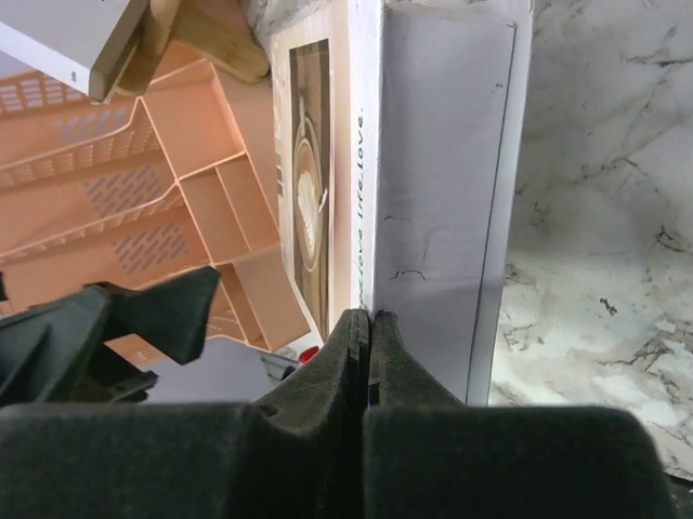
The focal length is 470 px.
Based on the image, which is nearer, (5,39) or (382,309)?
(382,309)

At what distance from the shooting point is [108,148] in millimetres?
575

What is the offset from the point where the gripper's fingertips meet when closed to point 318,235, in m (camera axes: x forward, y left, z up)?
(0.062, 0.021, 0.031)

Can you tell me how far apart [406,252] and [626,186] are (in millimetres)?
120

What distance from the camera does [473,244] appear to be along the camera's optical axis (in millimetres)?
126

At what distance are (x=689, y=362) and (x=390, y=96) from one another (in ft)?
0.593

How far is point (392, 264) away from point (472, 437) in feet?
0.322

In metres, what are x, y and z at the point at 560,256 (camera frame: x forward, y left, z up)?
(0.226, -0.107, 0.001)

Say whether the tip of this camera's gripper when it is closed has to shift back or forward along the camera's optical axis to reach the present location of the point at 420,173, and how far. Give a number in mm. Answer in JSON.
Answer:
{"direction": "back", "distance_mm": 32}

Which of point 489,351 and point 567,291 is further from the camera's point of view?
point 567,291

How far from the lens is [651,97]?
166 millimetres

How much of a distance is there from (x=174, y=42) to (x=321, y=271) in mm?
257

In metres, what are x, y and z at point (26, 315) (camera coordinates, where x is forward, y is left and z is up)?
(0.249, 0.159, -0.028)

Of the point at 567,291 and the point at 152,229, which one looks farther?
the point at 152,229

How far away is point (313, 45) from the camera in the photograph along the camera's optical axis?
19.7cm

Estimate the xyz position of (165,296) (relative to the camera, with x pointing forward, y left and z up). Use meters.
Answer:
(0.338, 0.125, -0.026)

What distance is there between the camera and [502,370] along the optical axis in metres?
0.297

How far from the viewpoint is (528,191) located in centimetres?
22.8

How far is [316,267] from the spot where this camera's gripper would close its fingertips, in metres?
0.077

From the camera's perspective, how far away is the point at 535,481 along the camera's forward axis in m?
0.029

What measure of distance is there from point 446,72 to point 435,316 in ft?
0.220

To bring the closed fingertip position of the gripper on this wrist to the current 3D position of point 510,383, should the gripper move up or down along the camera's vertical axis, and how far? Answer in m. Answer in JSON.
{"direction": "down", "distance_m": 0.061}

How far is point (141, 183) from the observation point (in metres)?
0.651

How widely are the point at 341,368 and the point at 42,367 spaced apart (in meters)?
0.217

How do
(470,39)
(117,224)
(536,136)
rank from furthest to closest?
(117,224), (536,136), (470,39)

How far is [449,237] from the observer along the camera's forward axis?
0.125 meters

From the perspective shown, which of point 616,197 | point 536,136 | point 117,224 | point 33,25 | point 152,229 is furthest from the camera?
point 152,229
